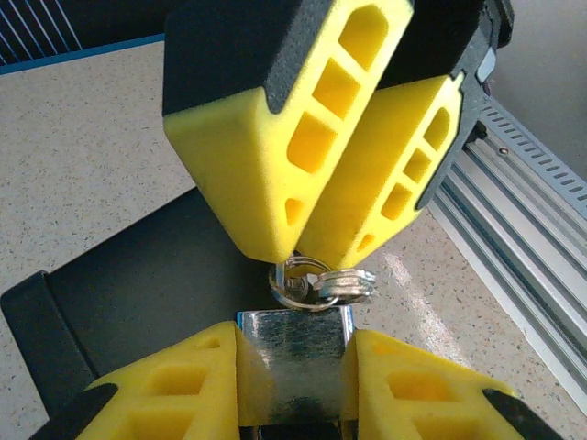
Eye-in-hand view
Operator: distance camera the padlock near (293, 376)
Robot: Close to 8.3 cm.
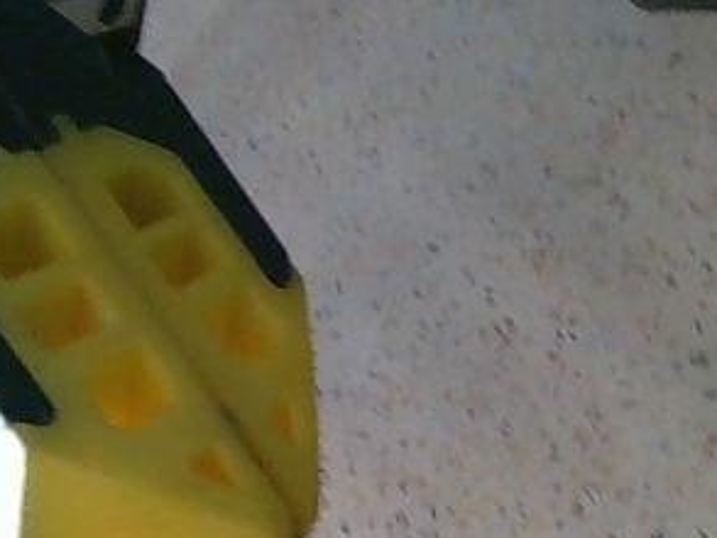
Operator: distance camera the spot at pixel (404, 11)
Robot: Close to 32.2 cm.
